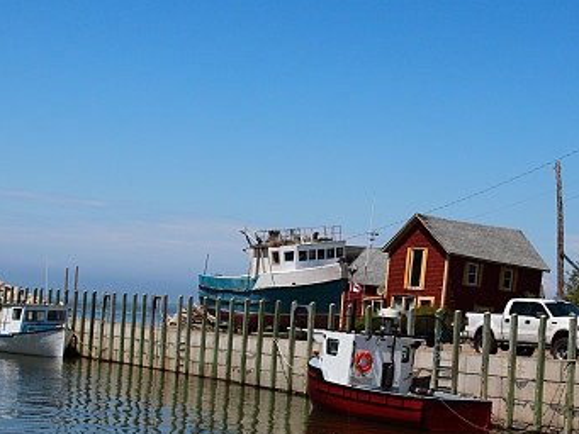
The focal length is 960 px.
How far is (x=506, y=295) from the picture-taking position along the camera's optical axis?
5226 centimetres

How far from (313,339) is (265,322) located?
18.7 m

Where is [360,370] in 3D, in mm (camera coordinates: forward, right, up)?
(32249, 2419, -5210)

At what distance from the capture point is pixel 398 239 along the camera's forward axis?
5313 centimetres

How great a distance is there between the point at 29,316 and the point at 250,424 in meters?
30.1

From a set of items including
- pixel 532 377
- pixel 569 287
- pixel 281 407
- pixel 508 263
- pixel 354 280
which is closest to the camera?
pixel 532 377

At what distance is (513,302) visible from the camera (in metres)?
35.2

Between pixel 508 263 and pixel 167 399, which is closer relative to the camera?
pixel 167 399

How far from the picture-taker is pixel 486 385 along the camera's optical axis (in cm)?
3052

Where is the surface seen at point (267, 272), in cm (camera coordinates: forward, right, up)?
(6116, -135, -353)

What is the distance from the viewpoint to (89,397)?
125 feet

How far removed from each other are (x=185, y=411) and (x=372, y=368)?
7.09 meters

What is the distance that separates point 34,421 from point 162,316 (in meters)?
20.7

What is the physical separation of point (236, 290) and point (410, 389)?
3118cm

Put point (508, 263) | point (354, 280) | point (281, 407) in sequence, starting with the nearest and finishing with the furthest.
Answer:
point (281, 407) → point (508, 263) → point (354, 280)

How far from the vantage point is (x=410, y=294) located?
51702 millimetres

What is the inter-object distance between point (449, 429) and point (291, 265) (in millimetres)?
30896

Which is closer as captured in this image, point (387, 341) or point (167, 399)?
point (387, 341)

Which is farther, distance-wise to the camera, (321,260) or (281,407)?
(321,260)

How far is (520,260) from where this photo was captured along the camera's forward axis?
2094 inches

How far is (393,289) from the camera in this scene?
2092 inches

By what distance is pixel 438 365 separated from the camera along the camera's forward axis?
106 ft

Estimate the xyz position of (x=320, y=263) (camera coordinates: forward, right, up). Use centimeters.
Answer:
(5950, 193, -292)
